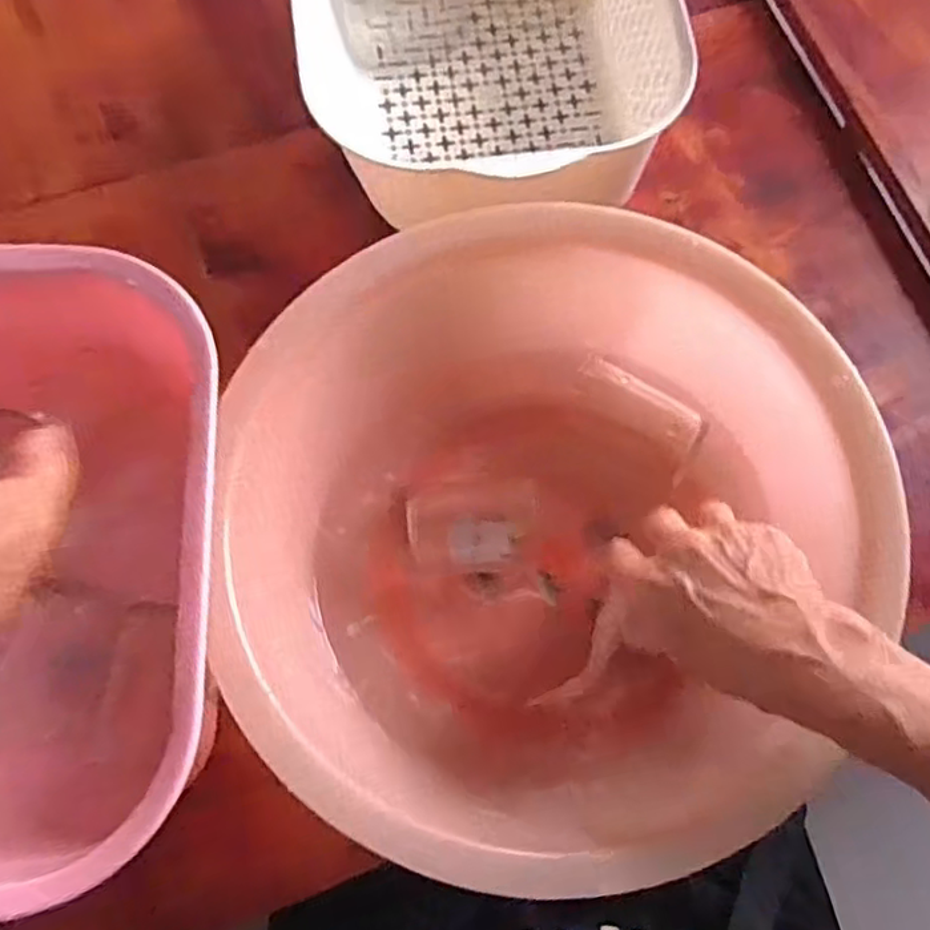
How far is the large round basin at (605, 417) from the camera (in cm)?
41.7
